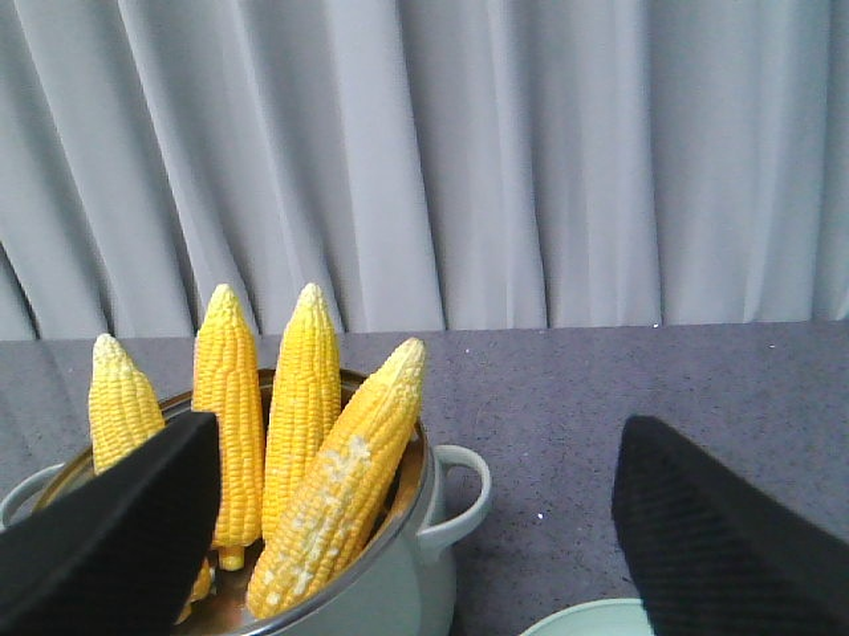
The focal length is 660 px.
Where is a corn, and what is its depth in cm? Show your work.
Position in the image: (328, 517)
Edges: (312, 463), (380, 504)
Apparent size = √((380 - 312)² + (504 - 463)²) = 79 px
Physical size ≈ 4.6 cm
Distance = focal length × physical size / apparent size = 660 × 4.6 / 79 = 38.4 cm
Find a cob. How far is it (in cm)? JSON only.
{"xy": [308, 394], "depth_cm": 44.0}
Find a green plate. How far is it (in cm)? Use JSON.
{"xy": [614, 616], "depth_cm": 39.8}
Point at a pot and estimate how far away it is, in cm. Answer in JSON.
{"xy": [395, 590], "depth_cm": 33.6}
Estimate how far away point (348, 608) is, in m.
0.313
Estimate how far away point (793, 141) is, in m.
0.638
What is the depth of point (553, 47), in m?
0.663
